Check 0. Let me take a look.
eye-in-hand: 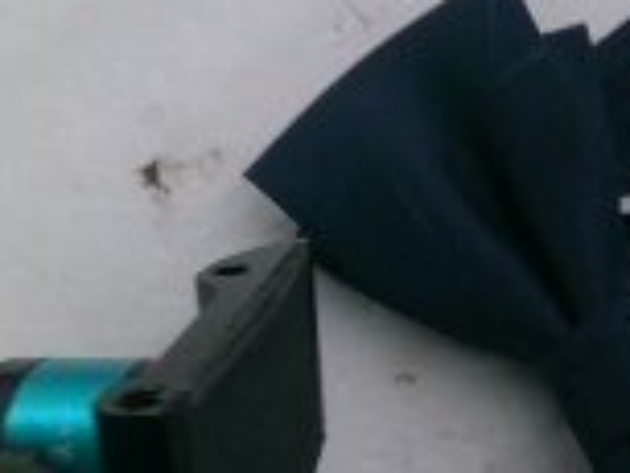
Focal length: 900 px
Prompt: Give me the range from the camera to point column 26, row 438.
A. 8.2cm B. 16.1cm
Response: A

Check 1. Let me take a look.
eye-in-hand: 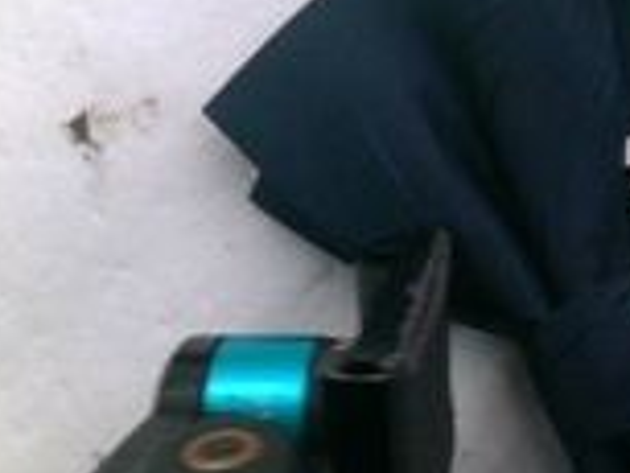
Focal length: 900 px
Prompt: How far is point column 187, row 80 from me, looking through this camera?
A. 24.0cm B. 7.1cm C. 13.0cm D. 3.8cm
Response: C

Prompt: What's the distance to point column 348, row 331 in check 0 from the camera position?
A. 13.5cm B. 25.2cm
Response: A

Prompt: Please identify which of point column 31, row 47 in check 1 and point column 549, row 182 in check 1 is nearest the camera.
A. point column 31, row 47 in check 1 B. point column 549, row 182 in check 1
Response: B

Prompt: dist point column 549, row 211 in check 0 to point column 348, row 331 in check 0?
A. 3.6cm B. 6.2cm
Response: A

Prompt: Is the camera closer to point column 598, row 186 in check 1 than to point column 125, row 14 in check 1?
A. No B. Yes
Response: B

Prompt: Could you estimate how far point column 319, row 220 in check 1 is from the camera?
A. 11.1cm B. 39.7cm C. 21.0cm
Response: A

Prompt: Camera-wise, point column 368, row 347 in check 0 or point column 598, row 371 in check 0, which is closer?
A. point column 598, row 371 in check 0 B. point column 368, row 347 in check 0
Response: A

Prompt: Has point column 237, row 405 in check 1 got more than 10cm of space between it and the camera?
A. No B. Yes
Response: A

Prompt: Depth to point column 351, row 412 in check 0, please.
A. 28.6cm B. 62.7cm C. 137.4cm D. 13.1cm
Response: D

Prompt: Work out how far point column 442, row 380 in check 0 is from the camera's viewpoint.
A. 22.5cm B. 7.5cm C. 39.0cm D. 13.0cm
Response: D

